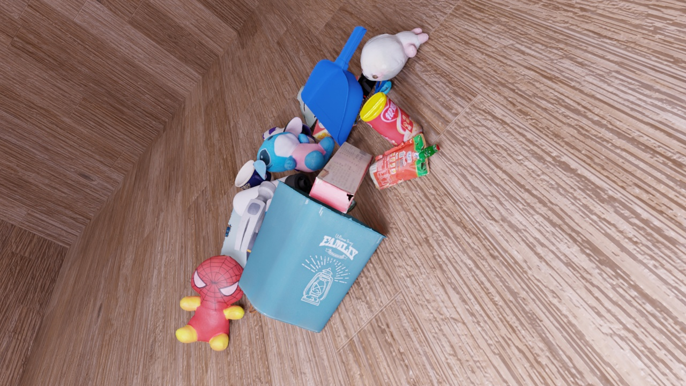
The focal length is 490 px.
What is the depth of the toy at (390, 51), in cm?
119.5
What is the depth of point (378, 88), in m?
1.225
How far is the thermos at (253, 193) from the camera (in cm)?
120.1
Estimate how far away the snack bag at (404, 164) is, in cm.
96.9
